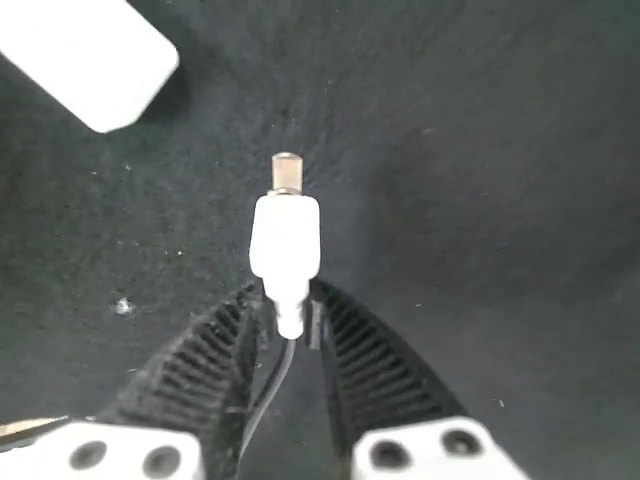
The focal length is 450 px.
Operator: Distance of the white two-prong plug at (x=285, y=235) relative to the point at (x=79, y=77) (mm)?
Robot: 72
Operator: Distance of the point at (x=439, y=267) relative to the white block at (x=91, y=60) (mm)?
Robot: 130
Operator: Distance of the point at (x=404, y=358) relative to the point at (x=567, y=198) (mm)?
Robot: 99
